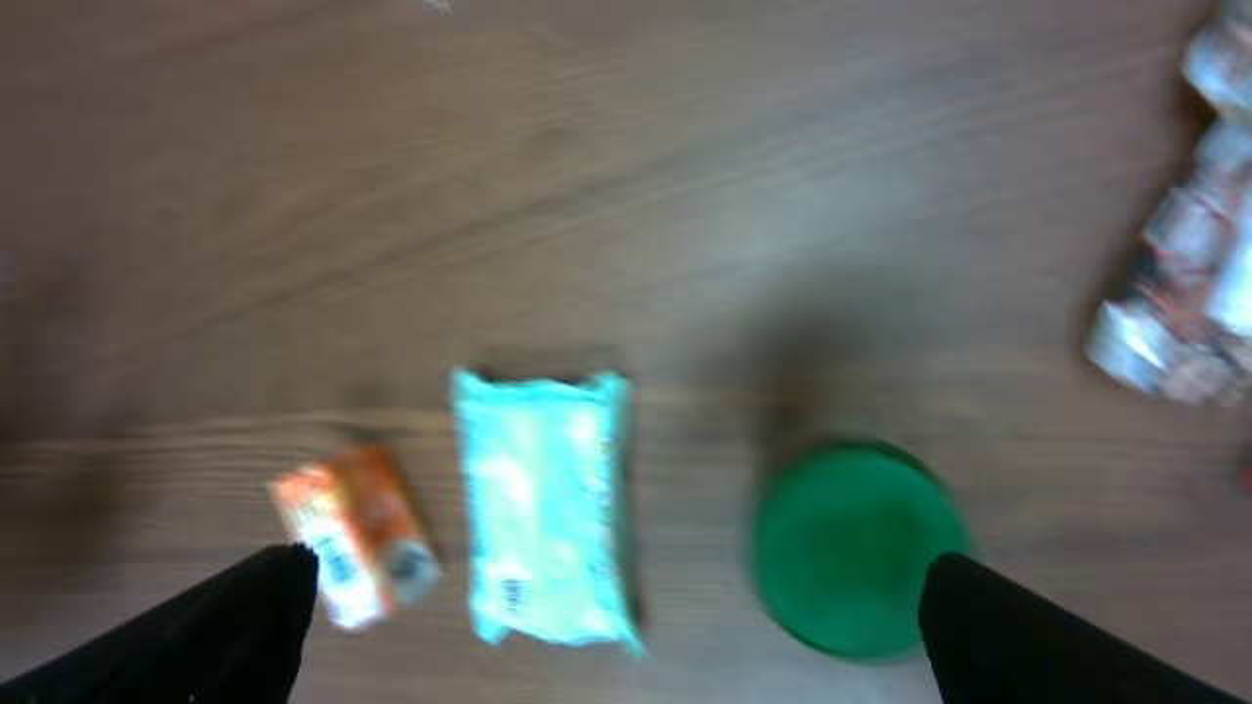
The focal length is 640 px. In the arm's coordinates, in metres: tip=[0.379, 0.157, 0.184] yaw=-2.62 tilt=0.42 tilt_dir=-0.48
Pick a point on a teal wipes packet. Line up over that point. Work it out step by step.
Teal wipes packet: at (540, 427)
Spot straight below the gripper: (723, 397)
Offset right in the image ≈ -0.076 m
Offset up in the image ≈ -0.013 m
Image right, in the arm's axes = (cos(yaw), sin(yaw)) = (cos(-2.62), sin(-2.62)) = (-0.867, -0.498)
Image up, in the arm's axes = (-sin(yaw), cos(yaw)) = (0.498, -0.867)
Move = offset right * image right + offset up * image up = -0.076 * (-0.867, -0.498) + (-0.013) * (0.498, -0.867) = (0.059, 0.049) m
New position = tip + move = (0.379, 0.157) + (0.059, 0.049) = (0.438, 0.206) m
Distance to move = sqrt(0.059^2 + 0.049^2) = 0.077 m
Lined up before the move (within 0.02 m)? 0.077 >= 0.02, so no
